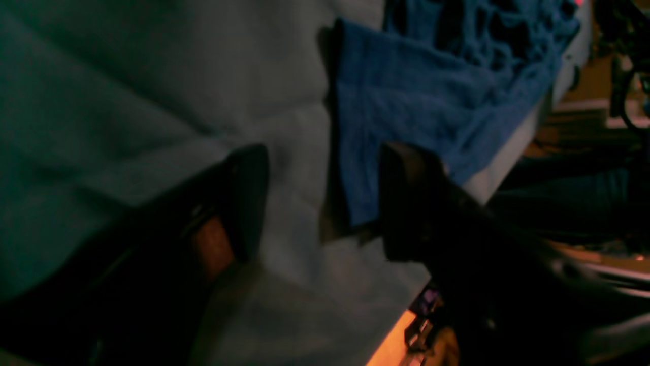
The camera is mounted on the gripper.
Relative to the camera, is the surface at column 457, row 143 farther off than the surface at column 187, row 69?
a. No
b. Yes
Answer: b.
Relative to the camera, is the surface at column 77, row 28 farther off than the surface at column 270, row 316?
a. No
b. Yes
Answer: a.
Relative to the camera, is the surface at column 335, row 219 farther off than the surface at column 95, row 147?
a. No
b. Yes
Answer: b.
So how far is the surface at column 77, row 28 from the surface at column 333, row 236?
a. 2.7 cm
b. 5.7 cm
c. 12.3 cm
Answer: c.
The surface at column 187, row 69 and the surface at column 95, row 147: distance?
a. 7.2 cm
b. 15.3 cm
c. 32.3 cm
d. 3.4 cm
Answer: d.
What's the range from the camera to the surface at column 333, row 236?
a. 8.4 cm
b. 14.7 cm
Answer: b.
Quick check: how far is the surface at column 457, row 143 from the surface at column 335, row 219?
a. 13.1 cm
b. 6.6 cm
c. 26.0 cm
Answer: a.
